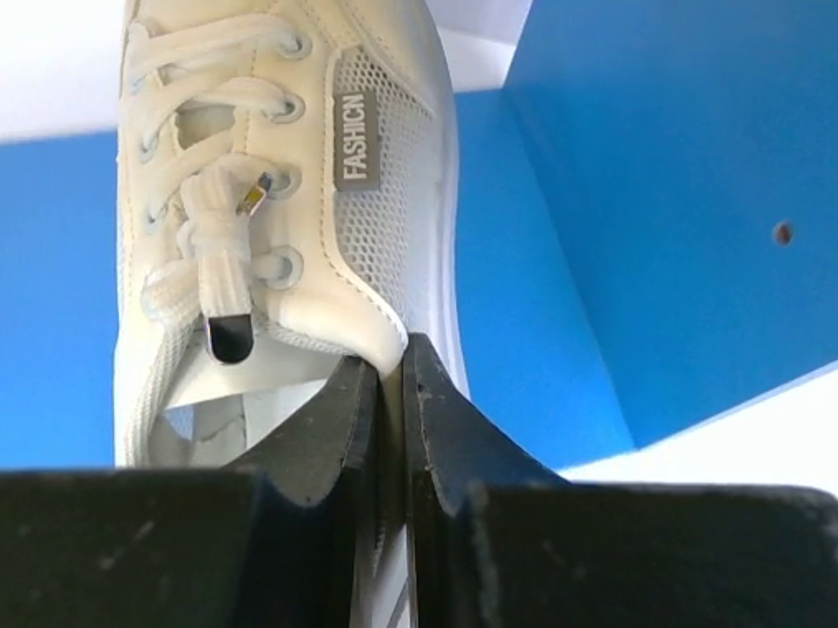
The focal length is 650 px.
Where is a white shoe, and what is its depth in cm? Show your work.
Location: (286, 75)
Edge pixels: (119, 172), (456, 162)
Size in the image = √((456 − 119)² + (172 − 162)²) = 337 px
Actual size ≈ 8.2 cm
Distance from the camera = focal length × actual size / size in the image = 650 × 8.2 / 337 = 15.8 cm
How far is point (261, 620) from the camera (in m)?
0.03
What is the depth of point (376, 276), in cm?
13.6
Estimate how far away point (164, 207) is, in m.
0.14
